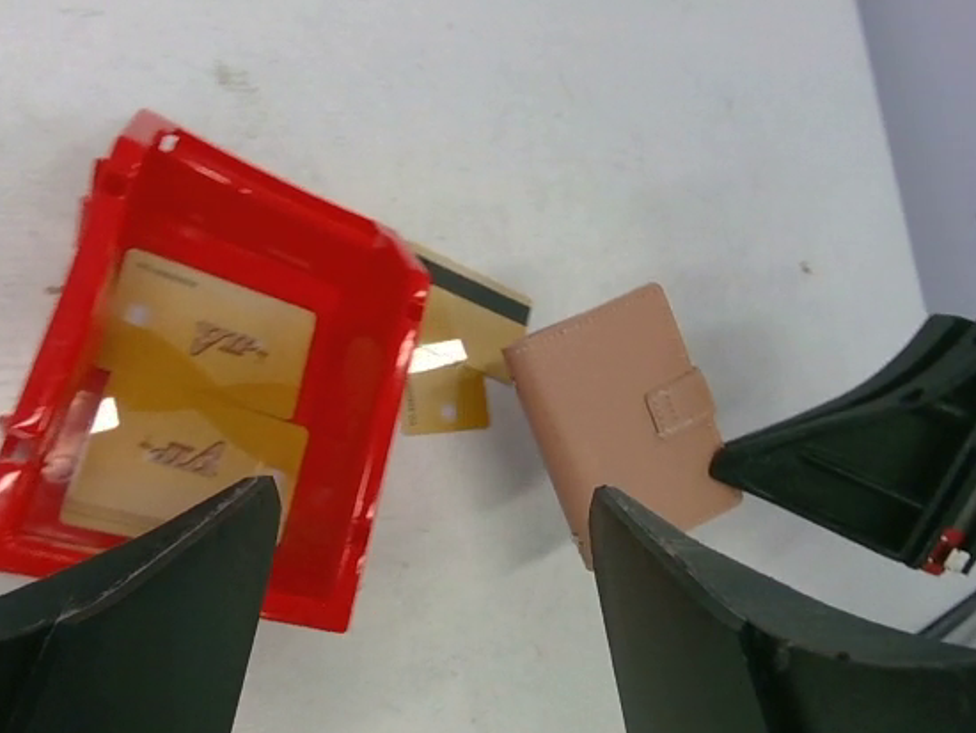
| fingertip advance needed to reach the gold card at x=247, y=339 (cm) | 14.3 |
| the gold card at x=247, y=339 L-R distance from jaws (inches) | 3.5 left |
